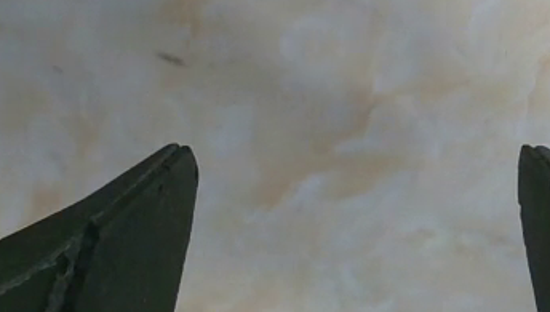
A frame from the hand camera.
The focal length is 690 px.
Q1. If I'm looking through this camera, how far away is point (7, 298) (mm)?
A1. 78 millimetres

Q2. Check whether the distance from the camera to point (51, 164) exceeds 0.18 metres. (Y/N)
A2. Y

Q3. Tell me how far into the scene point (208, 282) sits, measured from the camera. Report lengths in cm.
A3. 24.2 centimetres

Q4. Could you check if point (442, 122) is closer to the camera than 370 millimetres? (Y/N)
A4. Y

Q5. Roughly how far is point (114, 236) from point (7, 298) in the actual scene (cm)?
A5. 2.9 centimetres

